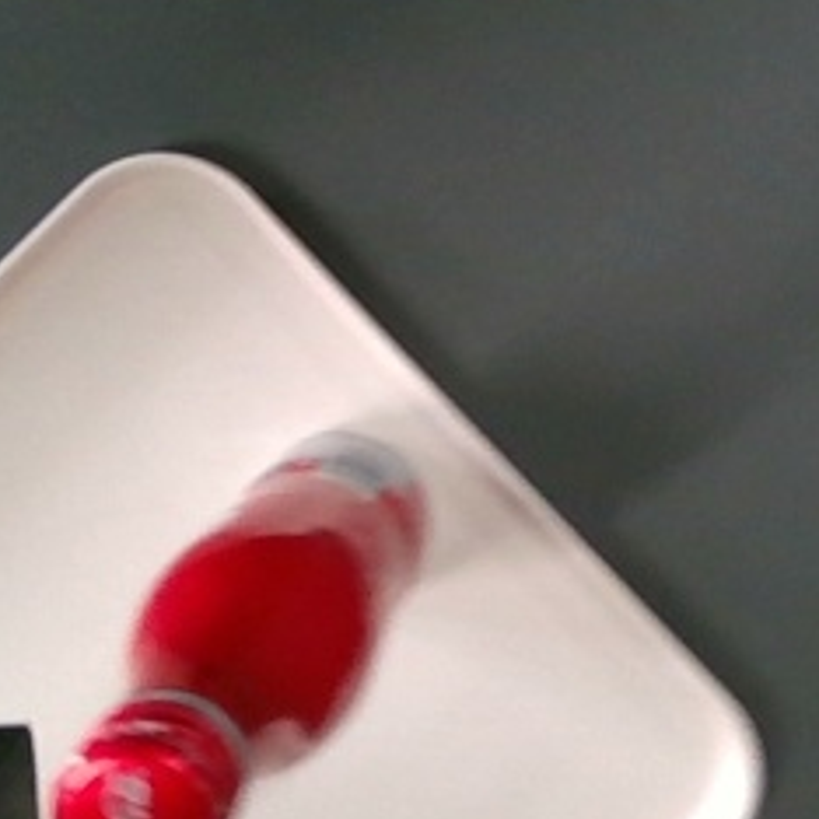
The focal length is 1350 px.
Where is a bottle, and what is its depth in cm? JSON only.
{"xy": [253, 635], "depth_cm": 26.3}
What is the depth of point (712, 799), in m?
0.397
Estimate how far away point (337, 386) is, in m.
0.393
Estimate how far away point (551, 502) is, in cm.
39.4
